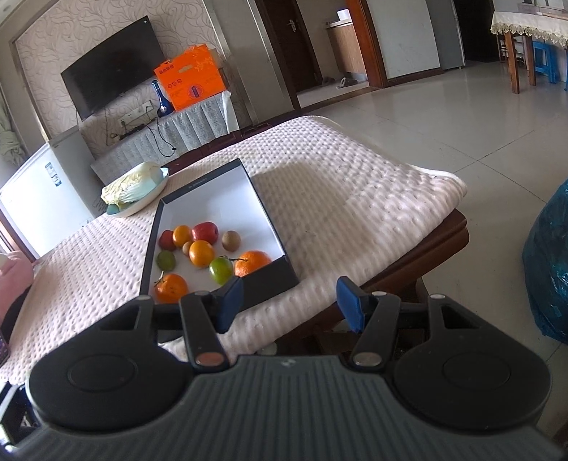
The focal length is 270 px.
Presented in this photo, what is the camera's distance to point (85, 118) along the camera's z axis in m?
1.705

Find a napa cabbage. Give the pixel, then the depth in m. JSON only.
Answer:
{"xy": [132, 191], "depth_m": 0.578}

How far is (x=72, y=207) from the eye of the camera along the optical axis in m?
1.569

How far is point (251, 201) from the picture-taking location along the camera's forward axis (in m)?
0.416

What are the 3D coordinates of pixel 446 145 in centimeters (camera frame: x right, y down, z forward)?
(89.9, -45.9, 122.9)

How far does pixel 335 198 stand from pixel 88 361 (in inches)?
13.24

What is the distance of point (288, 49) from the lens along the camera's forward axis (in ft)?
9.532

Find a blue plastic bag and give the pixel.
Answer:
[553,262]

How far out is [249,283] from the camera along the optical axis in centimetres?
23.5

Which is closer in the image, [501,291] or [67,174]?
[501,291]

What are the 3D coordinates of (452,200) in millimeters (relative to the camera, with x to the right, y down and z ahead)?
(186, -31, 254)

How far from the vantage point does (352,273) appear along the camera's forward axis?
24.1cm

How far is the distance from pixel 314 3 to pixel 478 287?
12.092 feet

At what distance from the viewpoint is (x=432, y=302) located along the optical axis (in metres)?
0.078

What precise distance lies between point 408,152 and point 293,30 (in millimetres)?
2660

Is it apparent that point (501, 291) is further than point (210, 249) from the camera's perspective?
Yes

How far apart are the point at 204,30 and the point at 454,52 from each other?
280.1cm

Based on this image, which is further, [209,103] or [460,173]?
[209,103]

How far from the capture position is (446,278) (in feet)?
2.243
